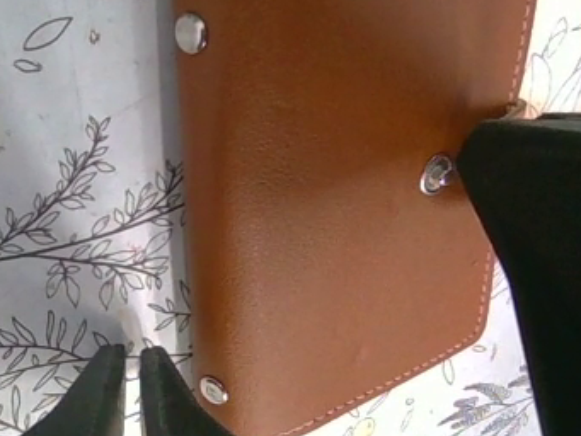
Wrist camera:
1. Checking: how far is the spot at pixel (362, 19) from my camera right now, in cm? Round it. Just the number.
14
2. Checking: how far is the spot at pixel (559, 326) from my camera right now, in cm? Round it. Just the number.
13
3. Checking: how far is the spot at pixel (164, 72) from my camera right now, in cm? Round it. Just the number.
13
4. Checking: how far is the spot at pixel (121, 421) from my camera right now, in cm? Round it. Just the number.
10
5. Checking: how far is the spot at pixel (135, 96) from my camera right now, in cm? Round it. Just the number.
13
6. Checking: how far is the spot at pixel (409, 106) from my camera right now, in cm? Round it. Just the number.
15
